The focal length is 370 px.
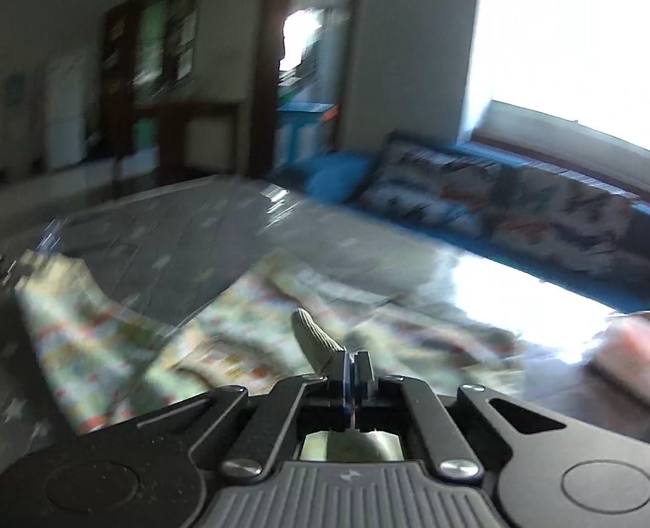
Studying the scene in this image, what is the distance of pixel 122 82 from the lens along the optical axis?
3579 millimetres

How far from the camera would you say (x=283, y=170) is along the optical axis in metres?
1.618

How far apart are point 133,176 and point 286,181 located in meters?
2.594

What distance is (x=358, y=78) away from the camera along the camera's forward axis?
2.089 meters

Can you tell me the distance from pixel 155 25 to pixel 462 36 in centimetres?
327.5

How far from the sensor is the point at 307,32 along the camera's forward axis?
11.420 feet

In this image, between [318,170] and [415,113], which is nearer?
[318,170]

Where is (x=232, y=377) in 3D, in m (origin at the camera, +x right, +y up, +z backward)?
(-0.081, -0.097, -0.300)

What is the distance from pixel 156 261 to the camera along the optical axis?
473 mm

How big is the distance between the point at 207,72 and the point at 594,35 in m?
3.094

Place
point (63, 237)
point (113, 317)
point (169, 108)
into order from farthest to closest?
point (169, 108)
point (63, 237)
point (113, 317)

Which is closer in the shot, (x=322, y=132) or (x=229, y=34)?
(x=229, y=34)

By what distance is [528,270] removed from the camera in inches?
53.50

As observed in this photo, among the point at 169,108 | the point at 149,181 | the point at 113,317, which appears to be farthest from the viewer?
the point at 149,181

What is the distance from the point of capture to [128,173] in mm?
3450

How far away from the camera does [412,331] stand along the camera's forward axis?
0.387 metres

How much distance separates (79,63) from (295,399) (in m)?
4.868

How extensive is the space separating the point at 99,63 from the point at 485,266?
5120mm

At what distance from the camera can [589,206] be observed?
4.562 feet

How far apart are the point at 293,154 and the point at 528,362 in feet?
11.388

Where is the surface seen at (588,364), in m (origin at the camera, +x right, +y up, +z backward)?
(0.309, -0.118, -0.340)

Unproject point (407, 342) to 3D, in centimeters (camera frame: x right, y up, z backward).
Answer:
(8.5, -8.1, -36.8)

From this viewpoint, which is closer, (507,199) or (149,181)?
(507,199)
